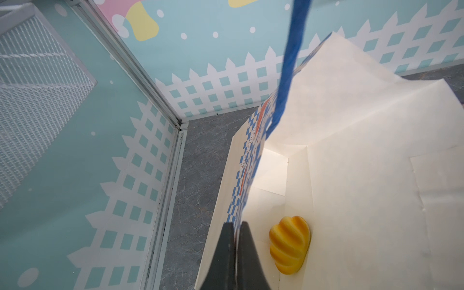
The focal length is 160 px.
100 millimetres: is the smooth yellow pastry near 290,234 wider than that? no
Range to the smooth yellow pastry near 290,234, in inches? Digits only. 10.2
